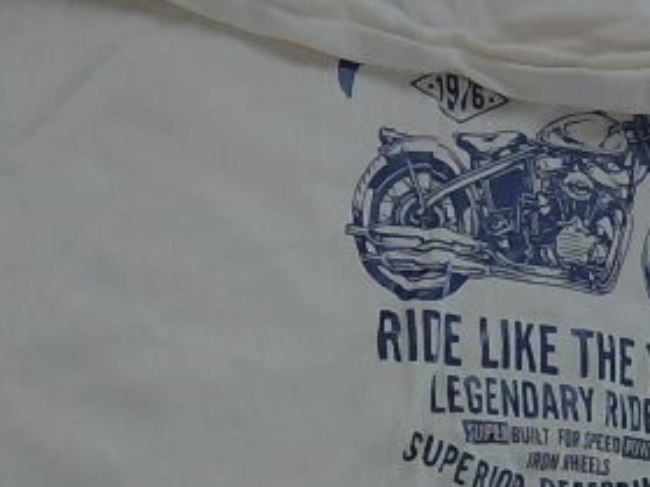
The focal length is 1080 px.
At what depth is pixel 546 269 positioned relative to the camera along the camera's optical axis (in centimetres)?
38.0

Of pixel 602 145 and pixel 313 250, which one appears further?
pixel 602 145

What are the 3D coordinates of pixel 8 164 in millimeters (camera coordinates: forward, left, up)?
(291, 86, 22)

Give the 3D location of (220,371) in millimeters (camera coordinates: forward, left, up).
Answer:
(308, 30, -37)

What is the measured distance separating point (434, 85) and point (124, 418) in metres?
0.159

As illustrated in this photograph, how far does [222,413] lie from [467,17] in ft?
0.538

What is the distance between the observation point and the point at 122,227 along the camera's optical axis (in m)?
0.303

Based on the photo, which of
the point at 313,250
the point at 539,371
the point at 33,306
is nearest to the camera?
the point at 33,306

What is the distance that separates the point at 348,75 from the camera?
35.6cm

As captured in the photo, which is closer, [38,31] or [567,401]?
[38,31]

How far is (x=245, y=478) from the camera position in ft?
0.997

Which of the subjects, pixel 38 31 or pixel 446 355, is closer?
pixel 38 31

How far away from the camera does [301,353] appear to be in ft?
1.060

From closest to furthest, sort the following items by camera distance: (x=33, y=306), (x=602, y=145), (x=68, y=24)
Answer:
(x=33, y=306)
(x=68, y=24)
(x=602, y=145)

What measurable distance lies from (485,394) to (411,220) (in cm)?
6.1

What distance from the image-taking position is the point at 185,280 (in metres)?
0.309

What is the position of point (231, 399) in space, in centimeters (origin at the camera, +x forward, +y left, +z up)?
(30.8, 2.7, -4.5)

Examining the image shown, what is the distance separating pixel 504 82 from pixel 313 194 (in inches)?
3.33

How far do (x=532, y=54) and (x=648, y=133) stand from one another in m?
0.067

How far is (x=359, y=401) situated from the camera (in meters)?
0.329

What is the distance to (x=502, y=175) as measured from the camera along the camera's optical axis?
0.380 meters

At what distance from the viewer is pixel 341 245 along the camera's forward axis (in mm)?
339
